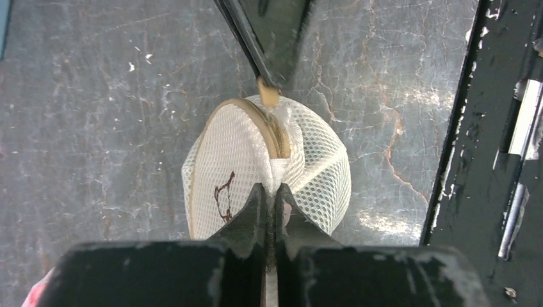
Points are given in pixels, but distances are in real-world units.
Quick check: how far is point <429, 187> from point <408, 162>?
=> 3.1 cm.
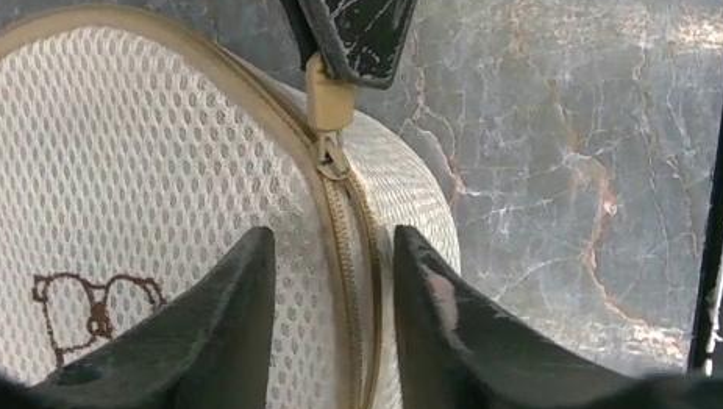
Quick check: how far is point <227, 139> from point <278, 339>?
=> 4.7 cm.
